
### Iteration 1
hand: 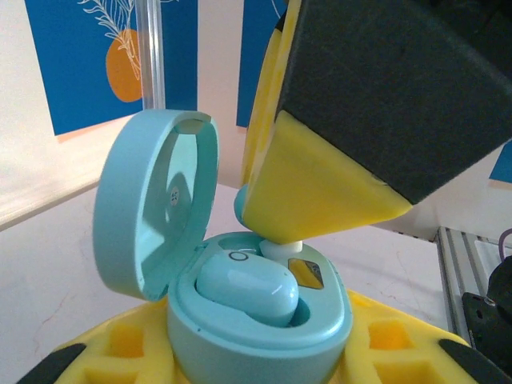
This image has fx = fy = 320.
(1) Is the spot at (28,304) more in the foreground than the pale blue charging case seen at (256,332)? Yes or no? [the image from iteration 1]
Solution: No
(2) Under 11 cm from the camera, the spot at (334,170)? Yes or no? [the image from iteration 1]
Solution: Yes

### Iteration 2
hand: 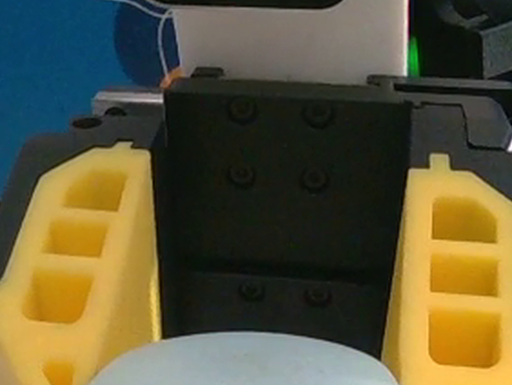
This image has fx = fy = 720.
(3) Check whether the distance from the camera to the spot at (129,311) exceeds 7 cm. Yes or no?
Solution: Yes
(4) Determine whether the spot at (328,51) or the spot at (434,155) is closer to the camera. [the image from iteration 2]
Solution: The spot at (434,155) is nearer the lens.
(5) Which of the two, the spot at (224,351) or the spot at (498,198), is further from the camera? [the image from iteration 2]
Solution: The spot at (498,198), it's more distant.

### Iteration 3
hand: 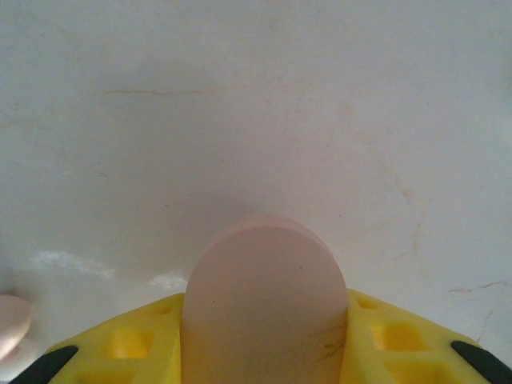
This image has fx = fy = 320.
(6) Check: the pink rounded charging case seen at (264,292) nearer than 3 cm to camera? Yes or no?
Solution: No
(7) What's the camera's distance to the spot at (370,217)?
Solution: 12.9 cm or so.
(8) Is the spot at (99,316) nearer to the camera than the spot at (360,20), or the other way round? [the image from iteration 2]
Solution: That would be the spot at (99,316).

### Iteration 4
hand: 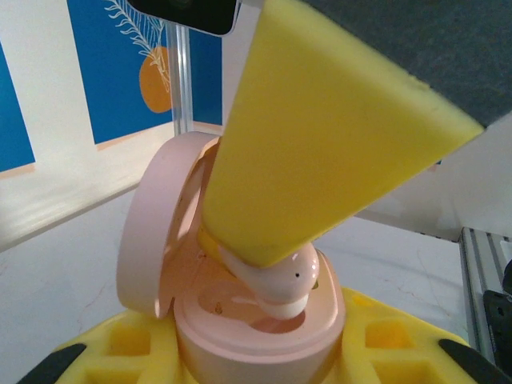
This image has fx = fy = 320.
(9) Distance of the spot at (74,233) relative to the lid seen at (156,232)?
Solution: Looks like 63.0 cm.

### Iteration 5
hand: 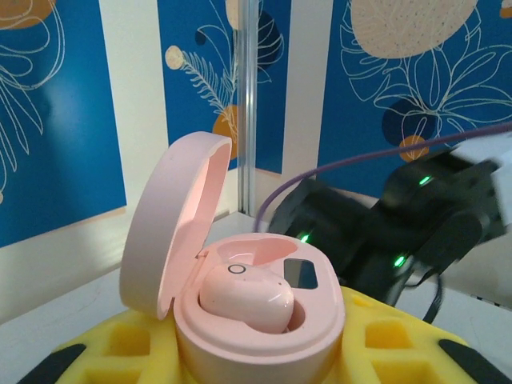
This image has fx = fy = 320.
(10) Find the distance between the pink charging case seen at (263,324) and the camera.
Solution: 6.5 cm or so.
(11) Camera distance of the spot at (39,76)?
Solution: The depth is 51.5 cm.
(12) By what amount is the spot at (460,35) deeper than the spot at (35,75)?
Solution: The spot at (460,35) is farther by 8.1 cm.
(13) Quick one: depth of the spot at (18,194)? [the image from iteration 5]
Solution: It's 52.9 cm away.
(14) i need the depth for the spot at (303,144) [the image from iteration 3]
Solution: It's roughly 11.2 cm from the lens.
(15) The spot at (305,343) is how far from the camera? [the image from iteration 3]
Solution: It's about 7.3 cm away.
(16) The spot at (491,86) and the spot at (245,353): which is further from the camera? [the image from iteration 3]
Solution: the spot at (491,86)
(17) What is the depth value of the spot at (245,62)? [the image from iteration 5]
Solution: The spot at (245,62) sits about 86.7 cm away.
